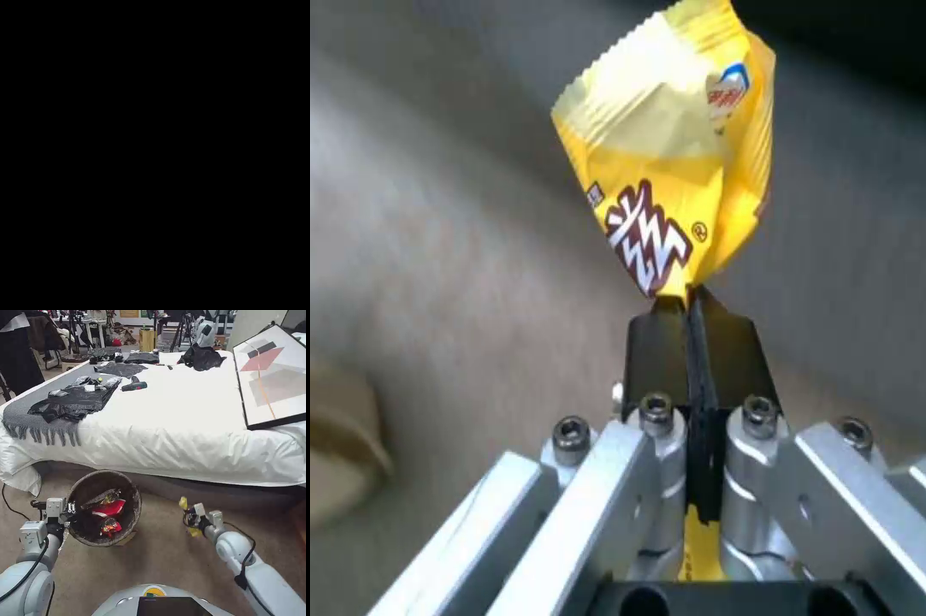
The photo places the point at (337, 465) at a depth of 0.349 m.
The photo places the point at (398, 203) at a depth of 0.512 m.
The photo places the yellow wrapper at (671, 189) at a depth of 0.138 m.
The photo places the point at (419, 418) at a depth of 0.388 m.
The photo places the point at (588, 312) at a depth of 0.404 m.
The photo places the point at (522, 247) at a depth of 0.447 m.
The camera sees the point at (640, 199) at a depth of 0.143 m.
